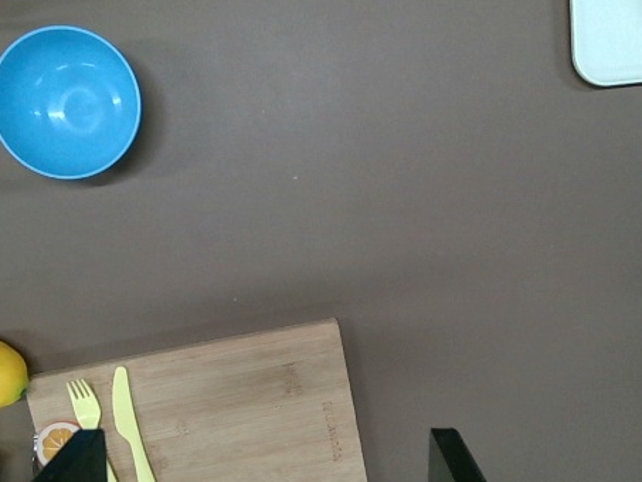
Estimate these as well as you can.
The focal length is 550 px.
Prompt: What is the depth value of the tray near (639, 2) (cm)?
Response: 55.6

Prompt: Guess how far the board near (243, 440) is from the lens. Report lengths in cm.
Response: 57.3

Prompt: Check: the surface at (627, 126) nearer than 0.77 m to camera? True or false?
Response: true

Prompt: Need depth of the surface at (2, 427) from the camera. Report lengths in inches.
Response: 22.5

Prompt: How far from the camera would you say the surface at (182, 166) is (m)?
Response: 0.548

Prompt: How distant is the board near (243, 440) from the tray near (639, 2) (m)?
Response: 0.603

